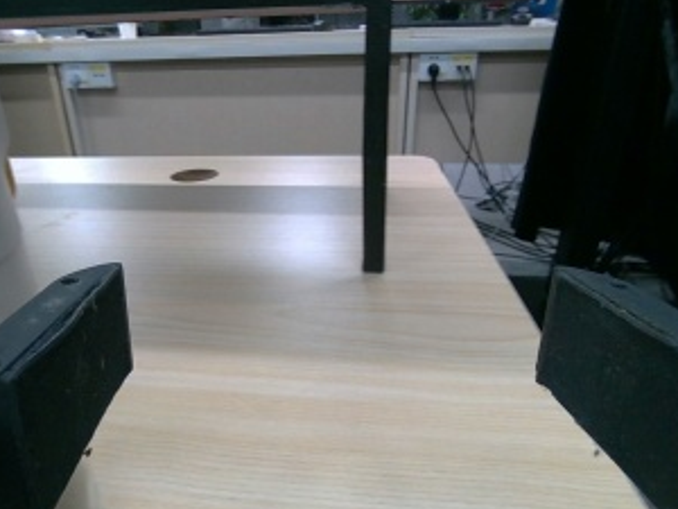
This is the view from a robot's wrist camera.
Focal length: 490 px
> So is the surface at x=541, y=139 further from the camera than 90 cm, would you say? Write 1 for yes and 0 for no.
1
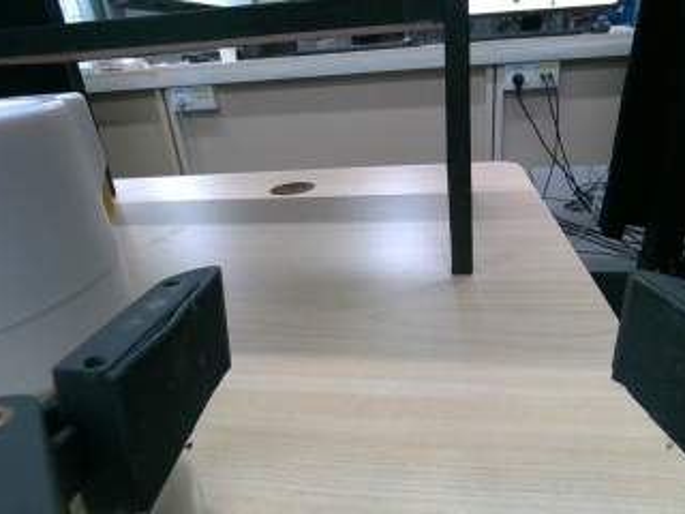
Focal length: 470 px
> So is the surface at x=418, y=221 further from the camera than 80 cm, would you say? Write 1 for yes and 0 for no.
0
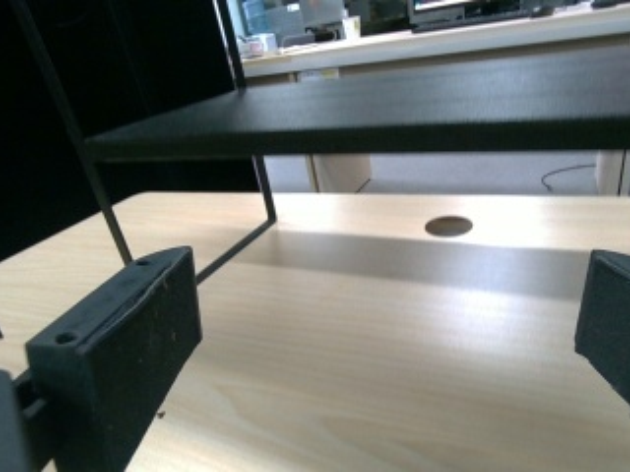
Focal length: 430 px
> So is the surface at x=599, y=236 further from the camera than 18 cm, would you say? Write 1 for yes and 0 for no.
1
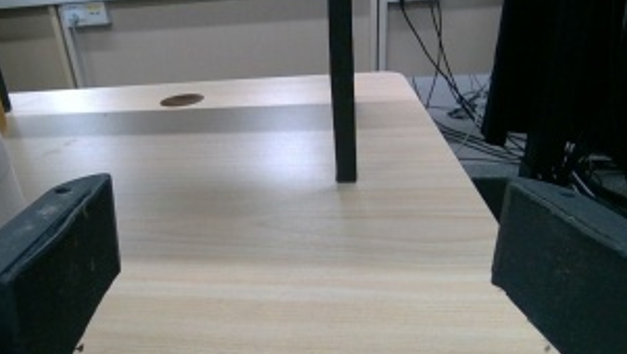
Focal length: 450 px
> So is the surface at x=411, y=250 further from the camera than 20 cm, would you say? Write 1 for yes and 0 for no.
1
